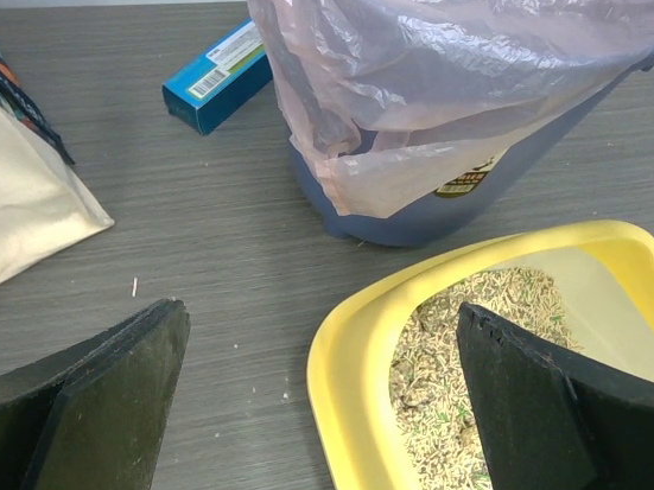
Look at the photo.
- Does the surface at (96, 468) or the small blue carton at (220, 77) sit farther from the camera?
= small blue carton at (220, 77)
- quick q: the surface at (336, 320) under 5.9 in from the cam?
= No
- At what distance from the camera does the surface at (380, 379) appear in inches?
= 10.2
- In this image, which is closer: the surface at (605, 8) or the surface at (463, 186)?
= surface at (605, 8)
- What depth does the camera see the surface at (317, 199) at in inches?
= 16.2
- If I'm looking through this camera, how far away is the surface at (486, 292) in inches?
= 15.7
